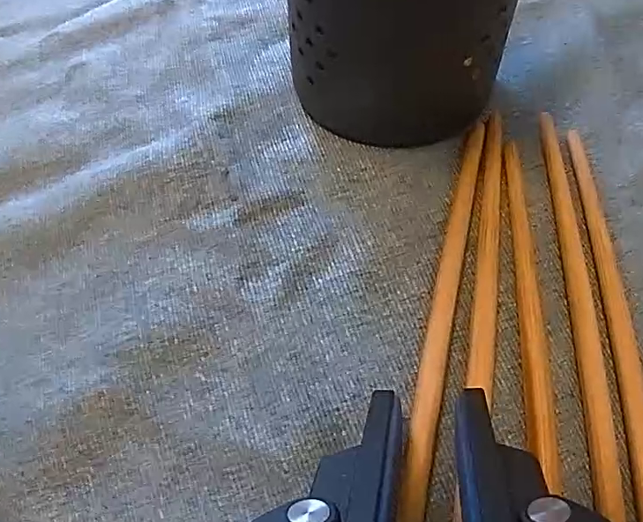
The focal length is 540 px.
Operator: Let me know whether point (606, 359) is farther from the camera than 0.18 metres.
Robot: No
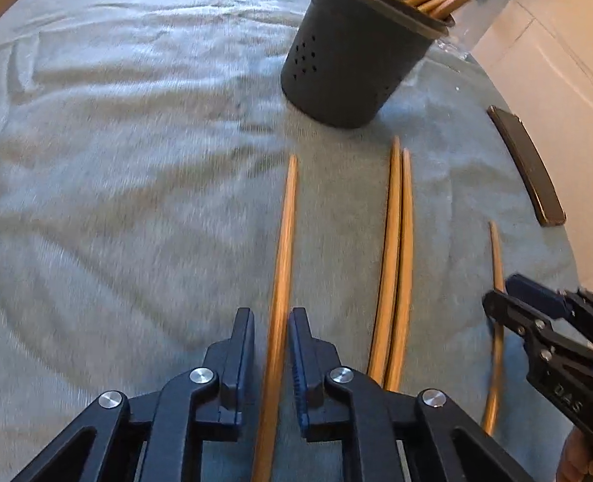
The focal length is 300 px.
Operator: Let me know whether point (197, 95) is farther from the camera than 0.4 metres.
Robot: No
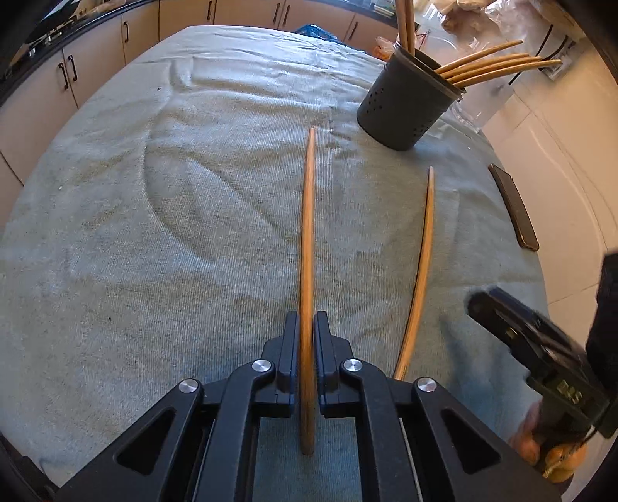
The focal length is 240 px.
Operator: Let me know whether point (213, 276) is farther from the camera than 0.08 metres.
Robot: Yes
